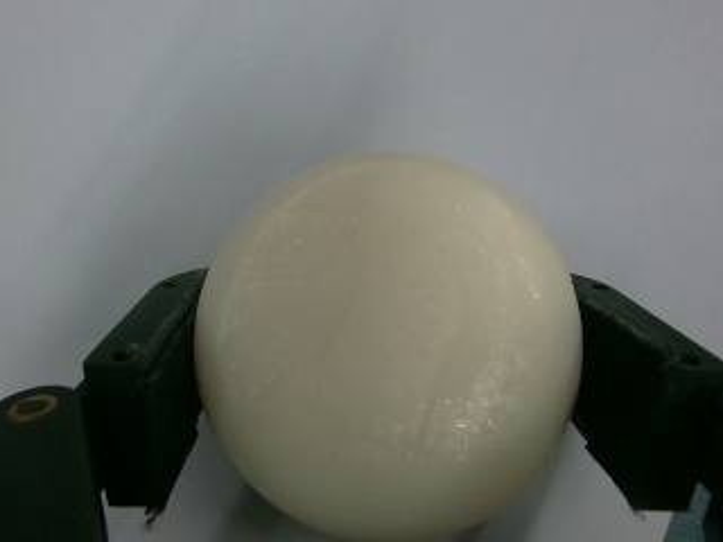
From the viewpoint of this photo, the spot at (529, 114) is 5.0 inches away.
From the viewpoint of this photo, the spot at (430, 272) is 2.9 inches away.
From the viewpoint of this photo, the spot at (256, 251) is 3.0 inches away.
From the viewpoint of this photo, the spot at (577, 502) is 4.4 inches away.
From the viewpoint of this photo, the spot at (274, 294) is 2.9 inches away.
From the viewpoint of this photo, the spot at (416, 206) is 3.0 inches away.
